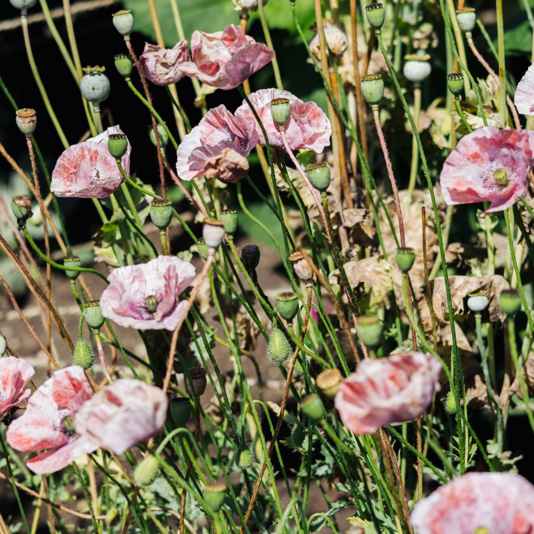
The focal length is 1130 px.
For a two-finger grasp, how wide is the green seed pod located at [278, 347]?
Around 15 mm.
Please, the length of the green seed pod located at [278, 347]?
Around 23 mm.
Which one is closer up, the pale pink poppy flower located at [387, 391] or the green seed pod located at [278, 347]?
The pale pink poppy flower.
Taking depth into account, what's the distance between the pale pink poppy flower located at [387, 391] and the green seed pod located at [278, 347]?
Around 163 mm.
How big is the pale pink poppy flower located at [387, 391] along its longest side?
Around 57 mm.
